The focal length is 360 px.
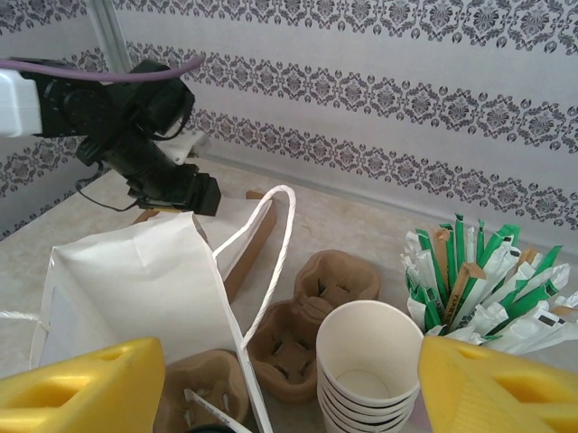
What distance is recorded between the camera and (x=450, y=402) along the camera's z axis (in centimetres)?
7.7

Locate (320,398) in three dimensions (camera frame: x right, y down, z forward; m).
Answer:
(0.028, 0.164, 0.325)

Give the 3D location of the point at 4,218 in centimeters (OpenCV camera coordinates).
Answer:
(-59.0, -0.3, 72.9)

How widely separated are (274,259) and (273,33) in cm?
40.7

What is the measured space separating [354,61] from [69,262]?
1.735 feet

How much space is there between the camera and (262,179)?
0.791 metres

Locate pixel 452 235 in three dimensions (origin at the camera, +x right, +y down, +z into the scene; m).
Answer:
(0.160, 0.015, 0.349)

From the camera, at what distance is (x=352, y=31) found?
57.6 centimetres

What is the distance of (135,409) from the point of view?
79 millimetres

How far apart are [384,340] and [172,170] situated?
1.033 feet

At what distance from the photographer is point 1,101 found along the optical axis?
28.7cm

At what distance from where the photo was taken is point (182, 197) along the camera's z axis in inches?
17.84

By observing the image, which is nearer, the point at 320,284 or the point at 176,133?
the point at 176,133

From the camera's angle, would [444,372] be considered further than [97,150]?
No

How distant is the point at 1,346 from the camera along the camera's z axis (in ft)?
1.649

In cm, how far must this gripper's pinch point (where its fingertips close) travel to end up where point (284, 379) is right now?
32.2

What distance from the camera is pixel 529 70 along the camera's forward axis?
1.627 feet

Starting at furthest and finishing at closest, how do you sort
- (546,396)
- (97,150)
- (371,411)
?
(97,150)
(371,411)
(546,396)

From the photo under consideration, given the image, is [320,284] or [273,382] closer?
[273,382]

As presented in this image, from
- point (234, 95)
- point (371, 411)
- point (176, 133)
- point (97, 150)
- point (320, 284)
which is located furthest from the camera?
point (234, 95)

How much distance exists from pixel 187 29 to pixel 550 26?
62.2 cm

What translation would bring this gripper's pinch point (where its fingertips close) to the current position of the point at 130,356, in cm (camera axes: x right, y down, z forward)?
(-3.6, -0.5, -1.6)

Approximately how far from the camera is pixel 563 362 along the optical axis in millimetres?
463

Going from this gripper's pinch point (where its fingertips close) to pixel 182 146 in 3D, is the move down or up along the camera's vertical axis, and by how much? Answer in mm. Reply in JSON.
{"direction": "up", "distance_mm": 131}

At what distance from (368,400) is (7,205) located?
80.9cm

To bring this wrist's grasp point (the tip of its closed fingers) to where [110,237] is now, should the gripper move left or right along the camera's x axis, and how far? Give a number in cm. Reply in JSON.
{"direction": "left", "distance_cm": 14.7}

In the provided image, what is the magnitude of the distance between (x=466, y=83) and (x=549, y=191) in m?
0.229
